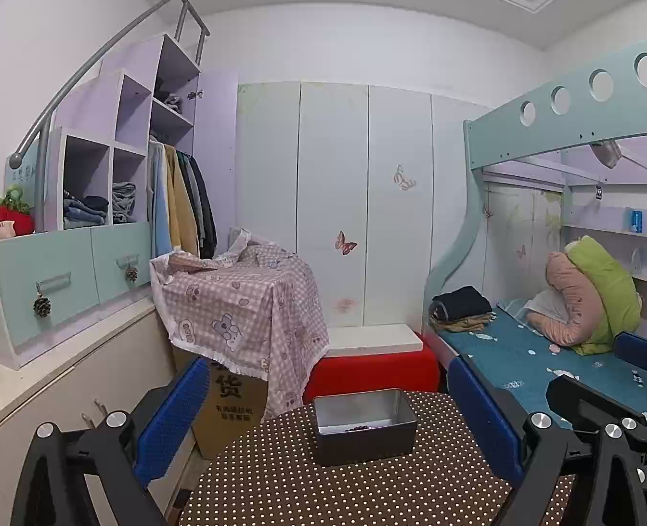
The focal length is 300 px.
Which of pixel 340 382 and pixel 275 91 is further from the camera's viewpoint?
pixel 275 91

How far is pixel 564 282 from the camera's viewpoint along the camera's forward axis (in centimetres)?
122.9

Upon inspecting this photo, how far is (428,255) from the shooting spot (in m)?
1.744

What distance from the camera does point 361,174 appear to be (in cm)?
166.3

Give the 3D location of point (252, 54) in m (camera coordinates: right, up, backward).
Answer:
(-0.460, 1.329, -1.517)

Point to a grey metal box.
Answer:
(365,425)

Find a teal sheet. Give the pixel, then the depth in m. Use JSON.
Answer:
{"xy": [571, 366], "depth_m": 0.957}

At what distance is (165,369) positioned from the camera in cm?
95.4

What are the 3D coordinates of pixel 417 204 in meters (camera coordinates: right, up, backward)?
(0.556, 0.349, -1.697)

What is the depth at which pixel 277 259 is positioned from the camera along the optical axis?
143.0 centimetres

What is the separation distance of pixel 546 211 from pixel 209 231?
2.240 meters

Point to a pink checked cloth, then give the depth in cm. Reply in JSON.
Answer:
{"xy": [243, 303], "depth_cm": 94.2}

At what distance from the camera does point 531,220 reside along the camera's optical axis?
5.617 ft

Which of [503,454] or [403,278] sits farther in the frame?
[403,278]

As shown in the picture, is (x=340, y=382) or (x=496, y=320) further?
(x=496, y=320)

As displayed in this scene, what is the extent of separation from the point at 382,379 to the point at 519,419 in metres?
1.518

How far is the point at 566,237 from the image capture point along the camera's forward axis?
5.490 ft

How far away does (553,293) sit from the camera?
1335 mm

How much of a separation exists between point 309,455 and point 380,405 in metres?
0.147

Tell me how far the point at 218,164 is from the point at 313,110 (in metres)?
0.634
